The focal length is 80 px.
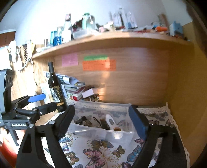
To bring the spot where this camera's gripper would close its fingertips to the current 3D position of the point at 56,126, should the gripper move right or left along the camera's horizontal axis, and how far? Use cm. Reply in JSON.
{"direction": "left", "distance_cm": 4.6}

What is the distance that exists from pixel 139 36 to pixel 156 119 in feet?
1.183

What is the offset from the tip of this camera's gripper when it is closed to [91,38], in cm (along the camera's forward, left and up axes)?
(7.1, 3.2, 17.4)

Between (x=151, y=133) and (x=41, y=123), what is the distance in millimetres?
473

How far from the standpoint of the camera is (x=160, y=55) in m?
0.312

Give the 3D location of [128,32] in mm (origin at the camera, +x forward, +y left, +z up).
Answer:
(165, -71, 141)

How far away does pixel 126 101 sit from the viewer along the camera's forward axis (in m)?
0.463

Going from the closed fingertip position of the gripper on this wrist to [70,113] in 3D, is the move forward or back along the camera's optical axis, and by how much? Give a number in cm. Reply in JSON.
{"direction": "back", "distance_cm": 3.7}

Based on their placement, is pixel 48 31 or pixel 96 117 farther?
pixel 48 31

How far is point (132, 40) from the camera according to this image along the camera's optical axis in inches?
7.97

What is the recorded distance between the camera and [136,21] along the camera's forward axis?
283mm

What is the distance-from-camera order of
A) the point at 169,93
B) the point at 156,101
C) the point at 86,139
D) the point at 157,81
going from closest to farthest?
the point at 86,139
the point at 169,93
the point at 157,81
the point at 156,101

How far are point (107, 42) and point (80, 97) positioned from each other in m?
0.341

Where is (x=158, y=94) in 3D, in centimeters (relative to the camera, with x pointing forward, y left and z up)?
(38.1, -33.6, -5.2)

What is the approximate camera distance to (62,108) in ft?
1.338

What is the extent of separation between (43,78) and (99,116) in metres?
0.443

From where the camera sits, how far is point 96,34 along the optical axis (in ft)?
0.629

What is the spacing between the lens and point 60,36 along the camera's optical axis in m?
0.271

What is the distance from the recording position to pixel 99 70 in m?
0.453

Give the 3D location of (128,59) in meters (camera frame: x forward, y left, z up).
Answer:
(0.381, -0.140, 0.136)

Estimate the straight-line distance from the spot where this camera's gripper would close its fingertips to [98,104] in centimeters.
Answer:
26.6

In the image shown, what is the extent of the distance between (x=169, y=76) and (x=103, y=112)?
41.1 centimetres

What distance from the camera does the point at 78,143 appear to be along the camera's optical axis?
0.743 feet

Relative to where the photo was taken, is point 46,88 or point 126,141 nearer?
point 126,141

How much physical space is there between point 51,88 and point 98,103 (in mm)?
255

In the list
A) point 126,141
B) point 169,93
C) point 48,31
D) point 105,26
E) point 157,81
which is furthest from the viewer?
point 48,31

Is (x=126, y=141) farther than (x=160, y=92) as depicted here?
No
